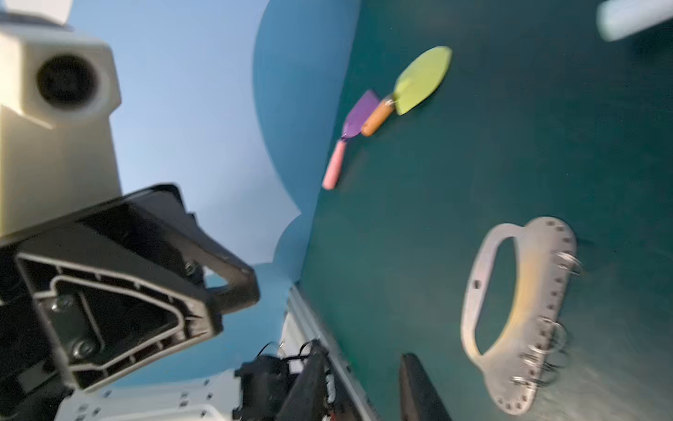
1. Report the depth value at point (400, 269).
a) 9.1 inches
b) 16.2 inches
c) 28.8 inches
b) 16.2 inches
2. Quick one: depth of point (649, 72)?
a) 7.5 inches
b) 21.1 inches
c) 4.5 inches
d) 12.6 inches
a) 7.5 inches
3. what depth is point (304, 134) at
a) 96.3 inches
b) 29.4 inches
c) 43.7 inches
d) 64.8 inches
b) 29.4 inches
